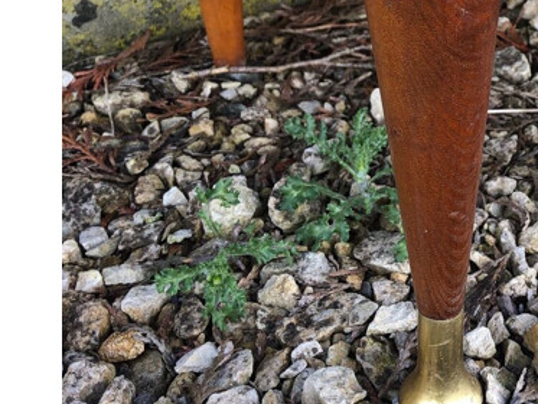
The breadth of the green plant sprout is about 0.106 metres.
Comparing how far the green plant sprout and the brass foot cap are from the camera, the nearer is the brass foot cap.
